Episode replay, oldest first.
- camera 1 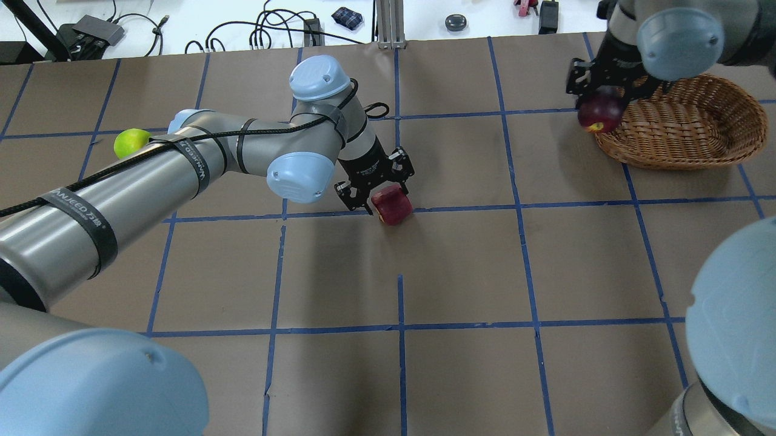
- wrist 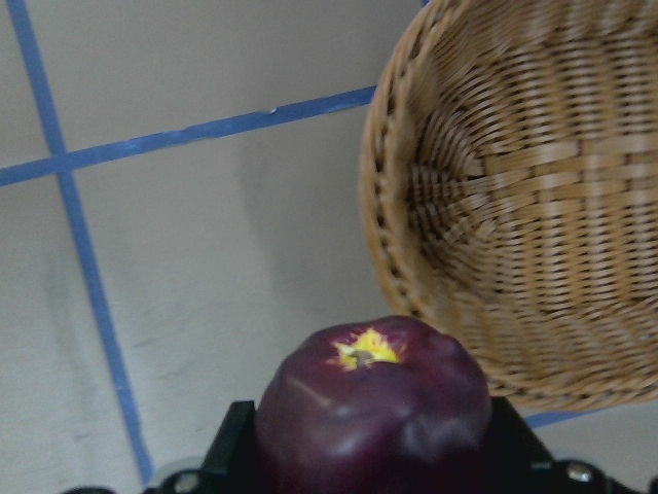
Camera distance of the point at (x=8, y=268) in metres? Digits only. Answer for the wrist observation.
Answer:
0.282
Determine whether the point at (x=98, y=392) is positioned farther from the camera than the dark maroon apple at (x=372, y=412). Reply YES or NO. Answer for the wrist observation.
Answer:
YES
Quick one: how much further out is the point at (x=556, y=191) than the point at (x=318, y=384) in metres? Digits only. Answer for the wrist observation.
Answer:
0.181
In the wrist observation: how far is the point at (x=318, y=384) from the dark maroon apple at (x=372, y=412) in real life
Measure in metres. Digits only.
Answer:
0.016
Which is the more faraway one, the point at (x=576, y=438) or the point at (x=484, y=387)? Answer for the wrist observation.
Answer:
point at (x=576, y=438)
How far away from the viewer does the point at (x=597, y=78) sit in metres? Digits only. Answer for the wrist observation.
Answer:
0.297
